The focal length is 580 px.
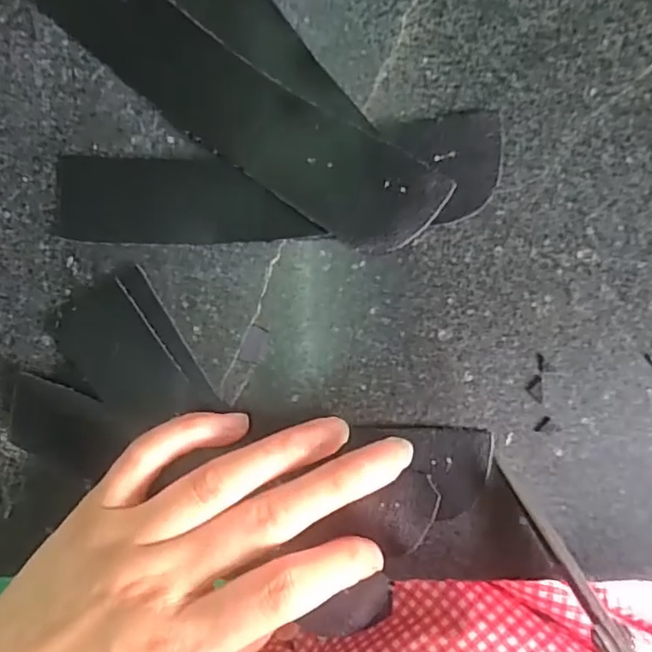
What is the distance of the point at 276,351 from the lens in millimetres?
223

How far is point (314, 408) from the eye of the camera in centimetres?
22.2

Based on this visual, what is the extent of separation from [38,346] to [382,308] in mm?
138

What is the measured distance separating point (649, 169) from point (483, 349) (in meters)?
0.08

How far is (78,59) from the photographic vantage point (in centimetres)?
22.3

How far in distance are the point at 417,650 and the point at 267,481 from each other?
169mm

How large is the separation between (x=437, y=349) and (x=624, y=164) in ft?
0.29

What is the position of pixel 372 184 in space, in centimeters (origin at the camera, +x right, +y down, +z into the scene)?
(1.6, -4.9, 20.9)

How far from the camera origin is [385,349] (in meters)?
0.22

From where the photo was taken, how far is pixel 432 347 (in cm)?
21.7

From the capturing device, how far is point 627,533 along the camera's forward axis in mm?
214

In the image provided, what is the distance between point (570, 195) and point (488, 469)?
0.335ft

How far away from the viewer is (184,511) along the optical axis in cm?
19.3

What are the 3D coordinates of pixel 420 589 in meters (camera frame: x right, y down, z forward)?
(0.052, 0.145, 0.315)

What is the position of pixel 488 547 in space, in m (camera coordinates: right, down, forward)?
(0.062, 0.085, 0.219)

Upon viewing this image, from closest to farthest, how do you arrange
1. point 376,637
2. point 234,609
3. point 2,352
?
point 234,609 < point 2,352 < point 376,637

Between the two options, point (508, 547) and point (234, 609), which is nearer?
point (234, 609)

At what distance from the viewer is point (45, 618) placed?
0.20 metres

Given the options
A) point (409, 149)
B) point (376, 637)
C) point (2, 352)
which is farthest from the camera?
point (376, 637)

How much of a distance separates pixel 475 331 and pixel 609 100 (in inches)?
3.52

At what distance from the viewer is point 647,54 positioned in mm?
206
